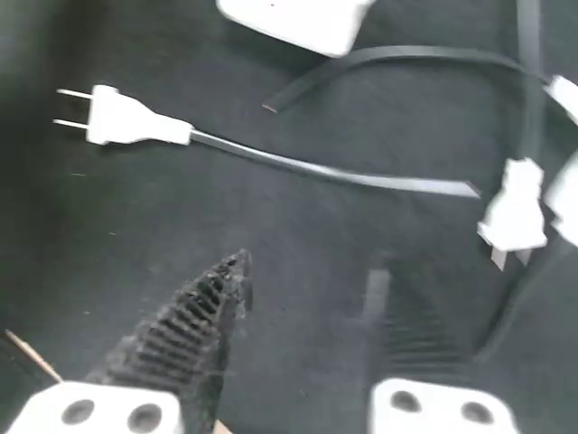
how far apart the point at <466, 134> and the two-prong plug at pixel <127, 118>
153 mm
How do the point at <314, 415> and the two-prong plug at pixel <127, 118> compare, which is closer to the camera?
The two-prong plug at pixel <127, 118> is closest.
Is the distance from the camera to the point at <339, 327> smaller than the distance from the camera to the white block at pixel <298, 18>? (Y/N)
N.
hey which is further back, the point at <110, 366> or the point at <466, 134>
I'd go with the point at <466, 134>.
